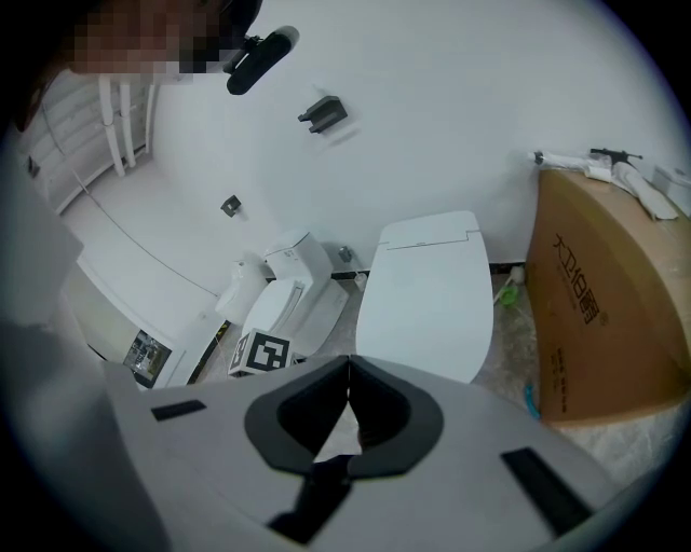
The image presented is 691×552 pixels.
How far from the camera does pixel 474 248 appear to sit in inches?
17.45

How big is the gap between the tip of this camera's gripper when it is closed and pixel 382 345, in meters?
0.334

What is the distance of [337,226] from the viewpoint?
102.4 cm

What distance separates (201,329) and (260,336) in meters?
2.476

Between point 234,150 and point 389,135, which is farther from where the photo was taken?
point 234,150

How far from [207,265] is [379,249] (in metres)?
2.370

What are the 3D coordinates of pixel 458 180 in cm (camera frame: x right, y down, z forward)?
(46.3, -41.7, 56.0)

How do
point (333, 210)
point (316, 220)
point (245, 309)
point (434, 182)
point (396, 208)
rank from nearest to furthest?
point (434, 182) → point (396, 208) → point (333, 210) → point (316, 220) → point (245, 309)

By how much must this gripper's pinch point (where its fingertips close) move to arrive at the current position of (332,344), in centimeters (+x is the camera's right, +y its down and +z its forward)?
(-11.1, 39.4, 94.5)

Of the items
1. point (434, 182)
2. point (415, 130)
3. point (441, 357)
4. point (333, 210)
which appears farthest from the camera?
point (333, 210)

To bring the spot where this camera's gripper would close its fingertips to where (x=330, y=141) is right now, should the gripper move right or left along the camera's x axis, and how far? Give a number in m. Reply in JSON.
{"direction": "left", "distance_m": 0.080}

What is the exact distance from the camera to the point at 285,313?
31.46 inches

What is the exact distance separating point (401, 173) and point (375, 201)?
19.7 cm

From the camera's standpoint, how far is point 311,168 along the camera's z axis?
0.771m

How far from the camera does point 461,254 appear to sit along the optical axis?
45.6cm

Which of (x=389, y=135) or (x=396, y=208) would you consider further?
(x=396, y=208)

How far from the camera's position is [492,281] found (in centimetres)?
79.1

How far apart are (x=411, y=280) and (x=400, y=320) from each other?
0.139 m

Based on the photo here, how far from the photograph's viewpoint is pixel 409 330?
396 millimetres

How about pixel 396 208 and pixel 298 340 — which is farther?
pixel 298 340

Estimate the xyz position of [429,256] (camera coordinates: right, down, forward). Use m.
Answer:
(0.270, -0.075, 0.520)

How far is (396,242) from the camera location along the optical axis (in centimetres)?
64.1

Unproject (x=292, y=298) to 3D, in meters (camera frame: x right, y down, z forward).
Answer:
(-0.308, 0.107, 0.845)

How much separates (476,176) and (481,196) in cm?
9.7

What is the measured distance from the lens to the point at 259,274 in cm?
169.0

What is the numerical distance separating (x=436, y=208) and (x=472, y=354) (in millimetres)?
665

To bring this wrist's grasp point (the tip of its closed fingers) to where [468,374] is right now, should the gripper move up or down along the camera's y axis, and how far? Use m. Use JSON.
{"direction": "down", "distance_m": 0.146}
